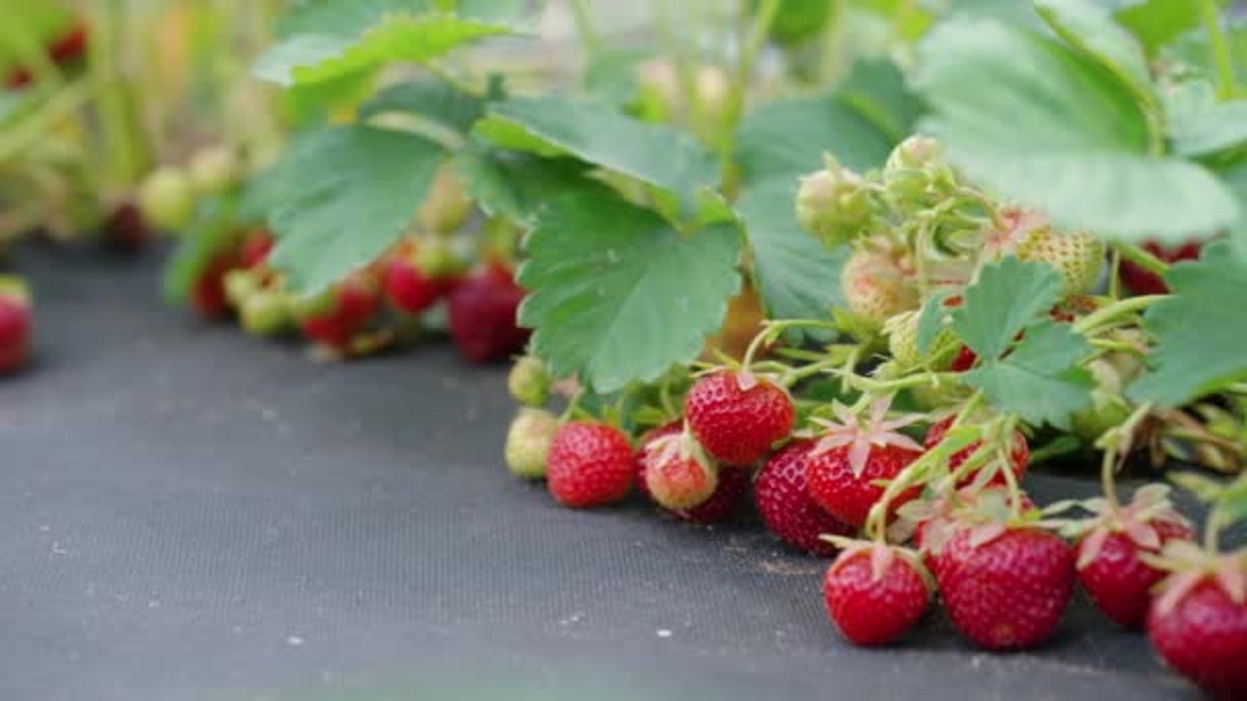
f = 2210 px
Looking at the picture, what's the actual width of the unripe white strawberry at (1065, 257)? Reply in plain English.

About 0.8 inches, judging by the image.

Width of the green unripe strawberry at (878, 287) greater than 2 inches? (Y/N)

N

Jaw opening for the ripe red strawberry at (1006, 585)? Reply in plain English.

Around 1.2 inches across.

The green leaf at (1059, 134) — how long is it? Reply in plain English.

I make the green leaf at (1059, 134) about 2.8 inches.

Can you tell me whether the unripe white strawberry at (1065, 257) or the green leaf at (1059, 134) is closer to the camera? Reply in plain English.

The green leaf is in front.

The strawberry calyx at (878, 556) — how long is it? Reply in plain English.

Around 1.1 inches long.

